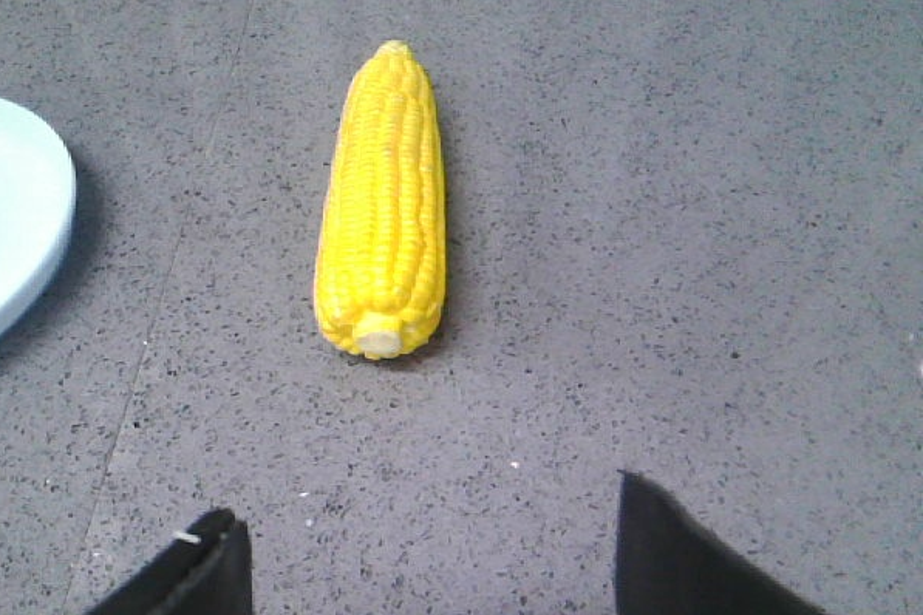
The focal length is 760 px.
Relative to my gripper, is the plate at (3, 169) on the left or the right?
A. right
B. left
B
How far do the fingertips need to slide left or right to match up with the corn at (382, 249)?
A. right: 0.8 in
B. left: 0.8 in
B
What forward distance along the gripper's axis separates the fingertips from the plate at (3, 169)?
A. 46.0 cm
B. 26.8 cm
B
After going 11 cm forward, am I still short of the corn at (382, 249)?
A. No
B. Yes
B
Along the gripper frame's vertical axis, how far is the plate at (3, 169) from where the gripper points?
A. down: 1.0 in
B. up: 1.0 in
B
